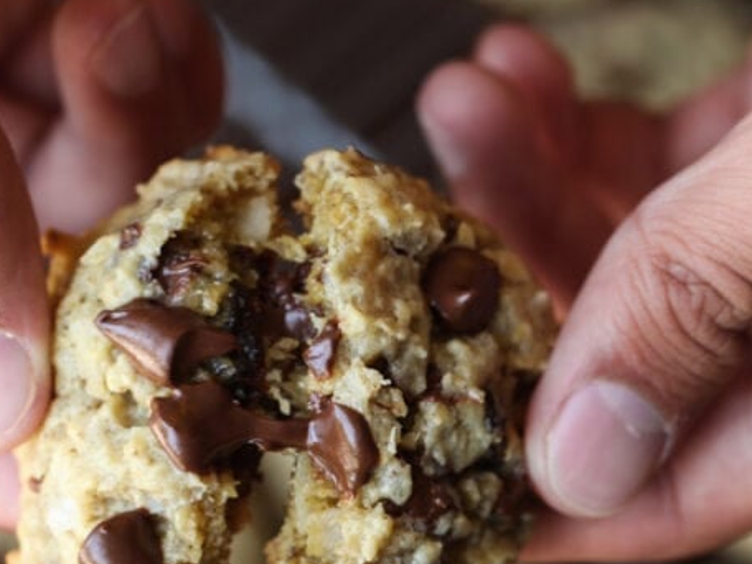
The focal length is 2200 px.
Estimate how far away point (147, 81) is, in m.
0.325
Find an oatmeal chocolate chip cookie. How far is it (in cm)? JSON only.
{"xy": [296, 380], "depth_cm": 24.8}
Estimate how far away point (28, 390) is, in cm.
25.0
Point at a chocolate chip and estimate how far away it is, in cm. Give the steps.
Location: (164, 338)
Endpoints: (94, 322), (236, 348)
Size in pixels = √((236 − 94)² + (348 − 322)²) = 144 px
Physical size ≈ 1.6 cm
Distance = focal length × physical size ÷ size in pixels = 2200 × 1.6 ÷ 144 = 24.4 cm
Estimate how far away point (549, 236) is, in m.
0.341
